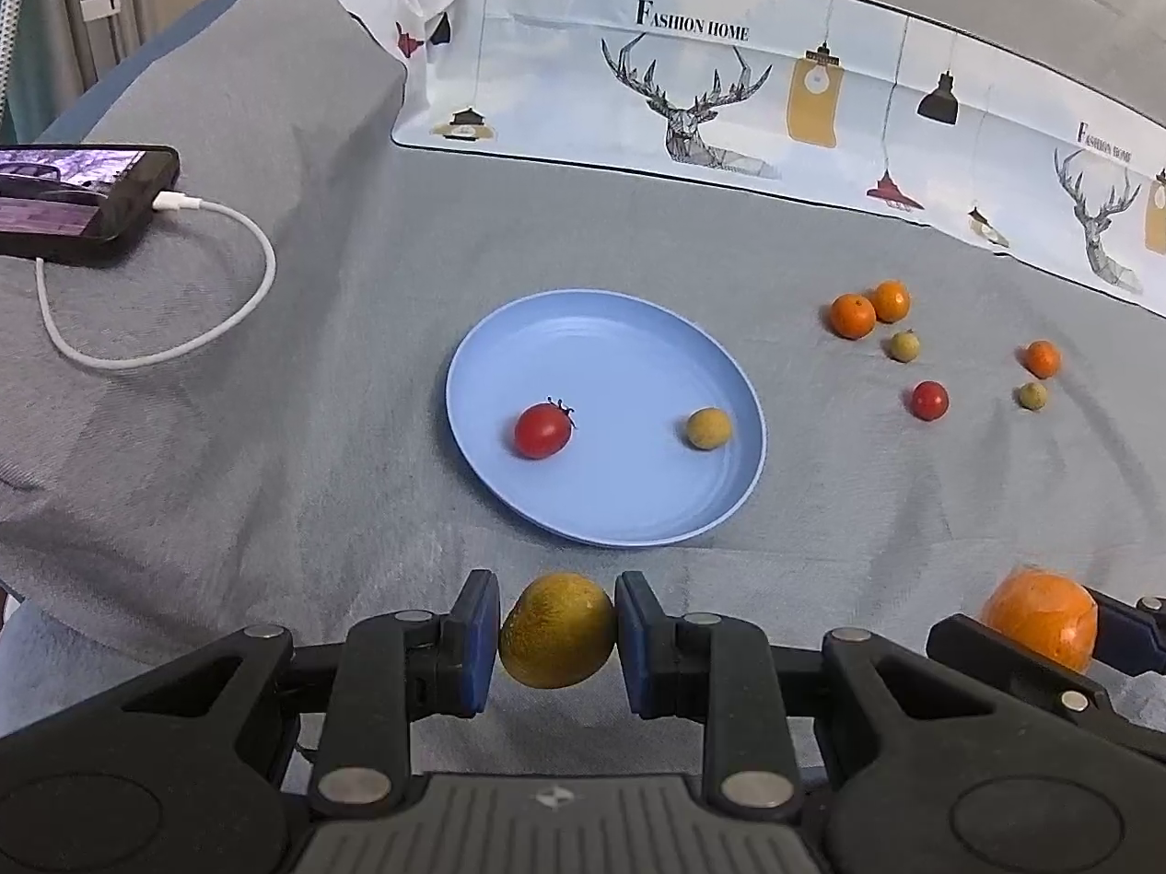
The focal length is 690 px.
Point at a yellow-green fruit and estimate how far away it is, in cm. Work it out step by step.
Pixel: (557, 635)
Edge pixels: (515, 605), (604, 662)
Span in the image = sqrt((604 - 515)^2 + (662 - 605)^2) = 106 px
Real span: about 2.2 cm
Distance = focal length * real span / span in the image = 690 * 2.2 / 106 = 14.3 cm
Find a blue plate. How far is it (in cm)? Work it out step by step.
Pixel: (634, 368)
Edge pixels: (458, 345), (750, 491)
Span in the image = sqrt((750 - 458)^2 + (491 - 345)^2) = 326 px
Real span: about 19.5 cm
Distance = focal length * real span / span in the image = 690 * 19.5 / 326 = 41.3 cm
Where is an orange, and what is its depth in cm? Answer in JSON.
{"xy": [1043, 610], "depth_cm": 14.0}
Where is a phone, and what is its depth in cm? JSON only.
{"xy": [29, 203], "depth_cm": 23.1}
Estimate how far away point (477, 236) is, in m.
0.526
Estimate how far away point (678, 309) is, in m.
0.509
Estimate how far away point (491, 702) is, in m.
0.317
